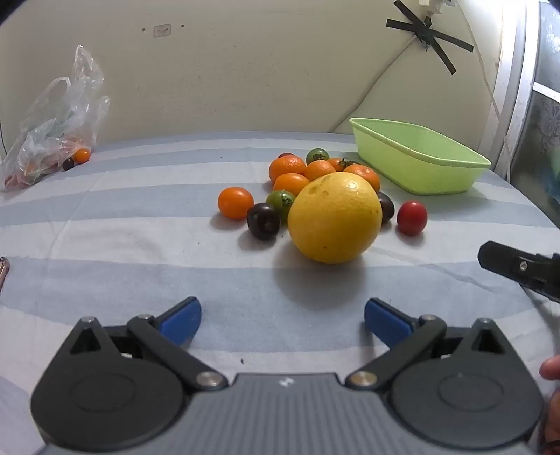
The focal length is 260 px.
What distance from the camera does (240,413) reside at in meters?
0.047

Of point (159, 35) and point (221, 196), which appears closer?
point (221, 196)

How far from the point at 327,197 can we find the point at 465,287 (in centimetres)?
13.8

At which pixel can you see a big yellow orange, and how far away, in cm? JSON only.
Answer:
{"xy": [334, 217], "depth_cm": 15.1}

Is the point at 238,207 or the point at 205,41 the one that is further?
the point at 205,41

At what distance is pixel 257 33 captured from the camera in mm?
349

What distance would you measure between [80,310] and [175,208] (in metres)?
0.132

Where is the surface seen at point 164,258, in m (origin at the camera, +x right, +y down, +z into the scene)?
(-0.092, 0.014, 0.182)

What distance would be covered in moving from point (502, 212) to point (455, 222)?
125mm

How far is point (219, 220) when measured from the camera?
222 millimetres

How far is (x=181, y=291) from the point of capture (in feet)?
0.526

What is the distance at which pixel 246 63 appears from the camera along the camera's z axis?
0.386m

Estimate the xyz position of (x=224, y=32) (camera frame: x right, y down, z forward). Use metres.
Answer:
(-0.108, -0.364, 0.339)

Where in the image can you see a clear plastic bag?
(56,123)

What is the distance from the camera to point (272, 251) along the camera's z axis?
194 mm

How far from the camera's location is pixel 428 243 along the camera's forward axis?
211 millimetres

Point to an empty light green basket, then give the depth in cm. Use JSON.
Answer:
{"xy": [420, 165], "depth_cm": 24.5}

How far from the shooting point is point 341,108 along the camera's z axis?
46.1cm

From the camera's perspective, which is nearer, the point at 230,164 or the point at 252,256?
the point at 252,256

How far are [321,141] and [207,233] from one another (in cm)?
29.6
